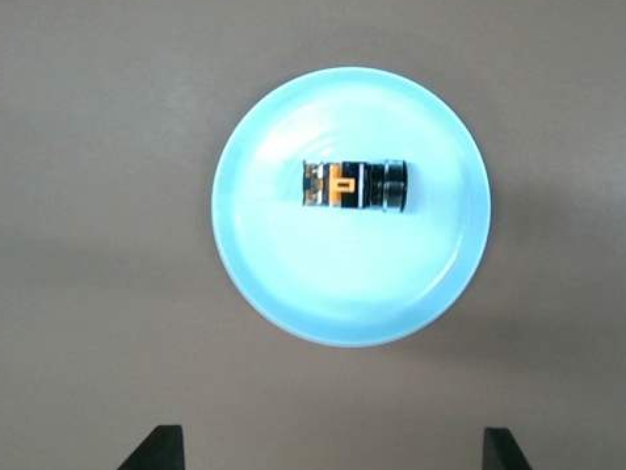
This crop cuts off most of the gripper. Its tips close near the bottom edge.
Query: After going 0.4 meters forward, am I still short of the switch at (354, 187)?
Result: no
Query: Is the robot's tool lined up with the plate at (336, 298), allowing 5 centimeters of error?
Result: yes
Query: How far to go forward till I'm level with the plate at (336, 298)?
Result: 19.9 centimeters
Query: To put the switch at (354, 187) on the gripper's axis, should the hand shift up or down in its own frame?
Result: up
